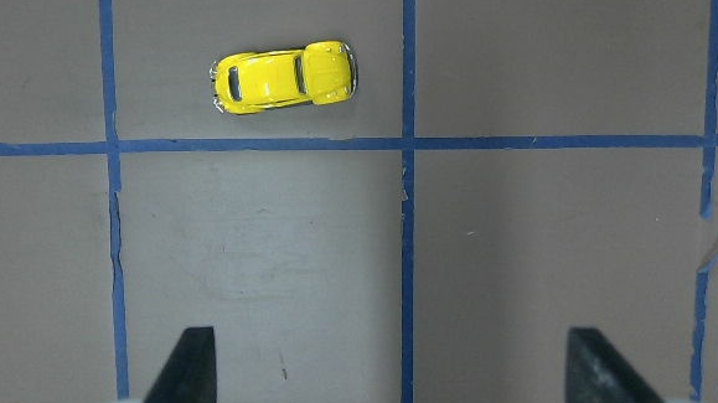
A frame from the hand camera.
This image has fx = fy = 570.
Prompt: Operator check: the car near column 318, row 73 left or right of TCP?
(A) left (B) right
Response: A

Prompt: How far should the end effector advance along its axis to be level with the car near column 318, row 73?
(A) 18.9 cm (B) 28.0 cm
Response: B

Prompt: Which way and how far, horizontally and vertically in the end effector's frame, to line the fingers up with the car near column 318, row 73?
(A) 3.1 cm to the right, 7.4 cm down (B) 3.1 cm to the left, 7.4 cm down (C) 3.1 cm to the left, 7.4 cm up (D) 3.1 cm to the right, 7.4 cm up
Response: C

